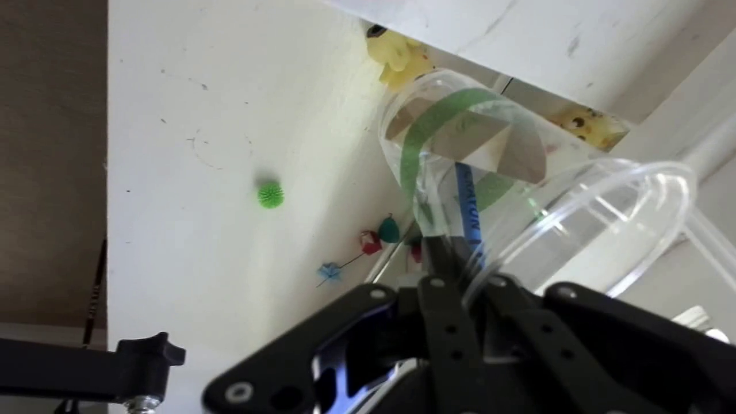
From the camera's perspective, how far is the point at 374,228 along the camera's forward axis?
2.398 feet

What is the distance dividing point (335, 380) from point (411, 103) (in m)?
0.14

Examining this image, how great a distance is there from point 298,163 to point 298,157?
0.01 metres

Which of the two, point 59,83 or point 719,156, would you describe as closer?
point 719,156

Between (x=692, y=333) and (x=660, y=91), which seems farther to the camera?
(x=660, y=91)

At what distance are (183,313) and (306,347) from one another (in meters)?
0.84

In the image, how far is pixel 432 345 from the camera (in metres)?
0.09

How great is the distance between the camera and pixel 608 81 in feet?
1.06

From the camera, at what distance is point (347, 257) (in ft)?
2.55

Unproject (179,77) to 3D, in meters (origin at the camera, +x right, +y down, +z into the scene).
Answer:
(-0.222, -0.154, 0.491)

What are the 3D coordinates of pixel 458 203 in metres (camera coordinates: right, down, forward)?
(0.035, -0.003, 0.167)

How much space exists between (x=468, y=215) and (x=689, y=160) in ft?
0.75

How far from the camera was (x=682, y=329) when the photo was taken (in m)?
0.10

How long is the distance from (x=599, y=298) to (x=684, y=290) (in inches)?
12.42

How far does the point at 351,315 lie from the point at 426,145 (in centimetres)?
9.7

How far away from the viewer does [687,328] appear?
105mm

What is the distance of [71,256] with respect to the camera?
6.278 ft

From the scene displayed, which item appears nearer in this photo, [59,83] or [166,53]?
[166,53]

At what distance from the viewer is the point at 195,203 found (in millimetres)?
634

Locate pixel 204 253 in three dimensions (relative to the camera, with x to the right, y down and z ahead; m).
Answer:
(-0.282, 0.074, 0.717)

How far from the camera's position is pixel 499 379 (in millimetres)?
90

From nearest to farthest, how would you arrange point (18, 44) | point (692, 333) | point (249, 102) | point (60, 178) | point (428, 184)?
point (692, 333) → point (428, 184) → point (249, 102) → point (18, 44) → point (60, 178)

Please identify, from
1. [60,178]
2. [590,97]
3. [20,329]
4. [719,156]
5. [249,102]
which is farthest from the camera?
[20,329]
